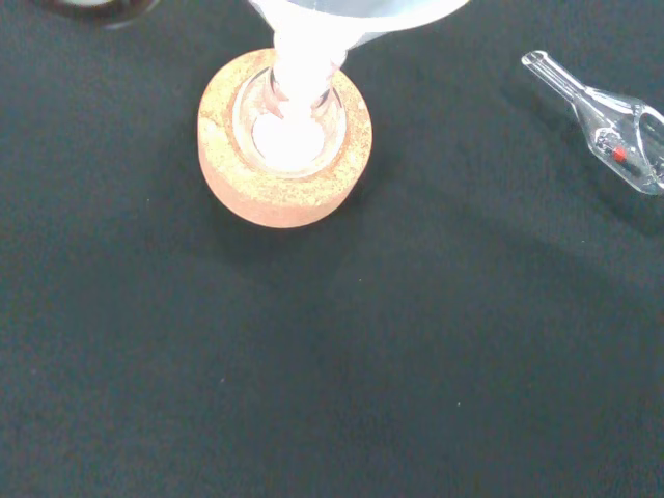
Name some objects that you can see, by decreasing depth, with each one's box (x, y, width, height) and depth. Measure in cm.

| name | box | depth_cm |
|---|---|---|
| clear glass adapter | [522, 51, 142, 144] | 34.2 |
| round cork ring | [198, 49, 174, 179] | 27.4 |

